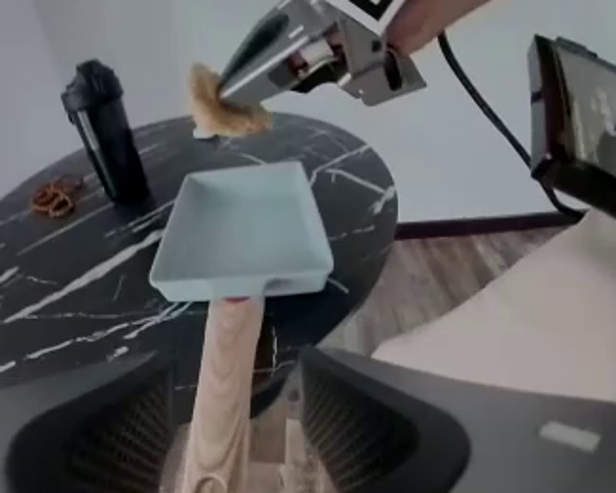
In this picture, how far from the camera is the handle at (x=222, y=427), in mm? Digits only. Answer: 155
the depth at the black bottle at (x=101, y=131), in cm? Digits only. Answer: 30.6
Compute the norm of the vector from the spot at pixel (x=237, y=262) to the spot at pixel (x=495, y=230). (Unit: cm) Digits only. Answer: 147.0
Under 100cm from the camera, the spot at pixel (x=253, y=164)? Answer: yes
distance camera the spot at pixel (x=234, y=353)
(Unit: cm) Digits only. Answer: 19.2
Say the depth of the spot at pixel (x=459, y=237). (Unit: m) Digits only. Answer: 1.340
